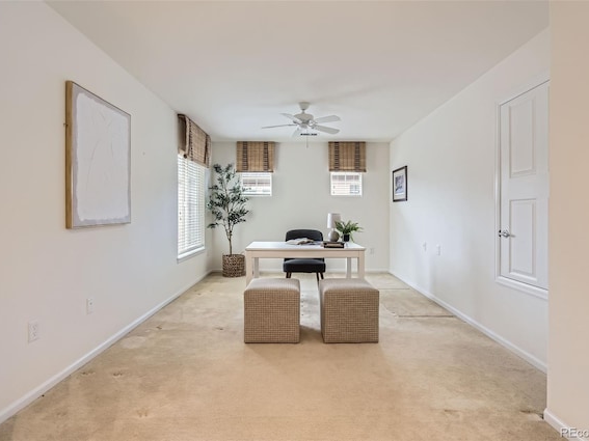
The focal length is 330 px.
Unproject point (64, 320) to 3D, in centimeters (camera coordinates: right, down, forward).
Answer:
(-154, 67, 221)

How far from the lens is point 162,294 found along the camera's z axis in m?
3.84

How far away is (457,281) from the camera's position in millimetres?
3557

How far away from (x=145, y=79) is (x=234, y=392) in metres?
2.90

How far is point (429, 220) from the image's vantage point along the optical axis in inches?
172

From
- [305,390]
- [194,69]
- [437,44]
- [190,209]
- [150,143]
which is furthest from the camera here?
[190,209]

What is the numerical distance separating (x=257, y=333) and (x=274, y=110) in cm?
272

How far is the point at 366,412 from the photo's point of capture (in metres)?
1.81

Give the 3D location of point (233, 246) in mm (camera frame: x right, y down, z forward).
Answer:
(-1140, 484, 6127)

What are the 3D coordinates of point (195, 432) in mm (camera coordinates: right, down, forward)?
(-495, 1063, 1651)

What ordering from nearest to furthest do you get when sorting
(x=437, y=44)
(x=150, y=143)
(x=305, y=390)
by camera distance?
(x=305, y=390) < (x=437, y=44) < (x=150, y=143)

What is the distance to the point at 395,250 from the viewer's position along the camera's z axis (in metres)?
5.89

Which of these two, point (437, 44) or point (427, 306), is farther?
point (427, 306)

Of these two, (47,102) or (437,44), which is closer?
(47,102)

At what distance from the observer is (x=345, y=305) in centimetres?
277

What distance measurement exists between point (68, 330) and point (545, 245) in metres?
3.35

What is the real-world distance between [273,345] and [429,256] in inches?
102

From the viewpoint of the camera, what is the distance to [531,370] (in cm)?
229

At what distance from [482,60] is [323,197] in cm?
369

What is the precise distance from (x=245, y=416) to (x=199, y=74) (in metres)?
2.80

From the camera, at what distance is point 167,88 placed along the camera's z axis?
3.44 m

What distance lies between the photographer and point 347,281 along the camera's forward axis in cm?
302

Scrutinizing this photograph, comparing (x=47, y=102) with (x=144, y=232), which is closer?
(x=47, y=102)
